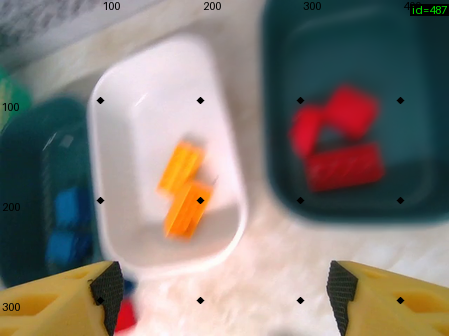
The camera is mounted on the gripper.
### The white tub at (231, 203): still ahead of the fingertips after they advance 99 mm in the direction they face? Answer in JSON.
{"result": true}

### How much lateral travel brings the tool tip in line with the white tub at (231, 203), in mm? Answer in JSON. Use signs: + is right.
{"right_mm": 9}

